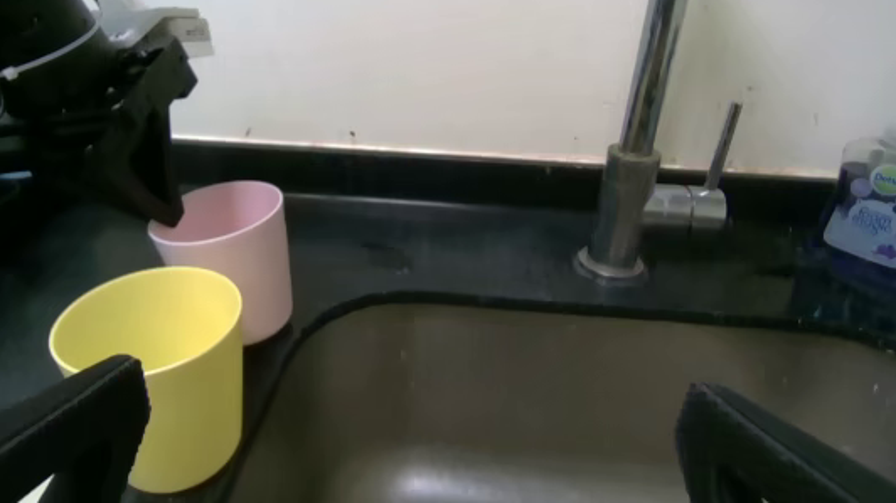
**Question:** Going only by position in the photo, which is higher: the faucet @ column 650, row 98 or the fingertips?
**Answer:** the faucet @ column 650, row 98

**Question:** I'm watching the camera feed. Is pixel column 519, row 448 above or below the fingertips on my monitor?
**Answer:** below

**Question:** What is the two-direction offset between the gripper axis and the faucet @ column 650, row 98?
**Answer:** right 16.0 cm; down 4.2 cm

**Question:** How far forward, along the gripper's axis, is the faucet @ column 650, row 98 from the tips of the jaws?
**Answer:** 30.1 cm

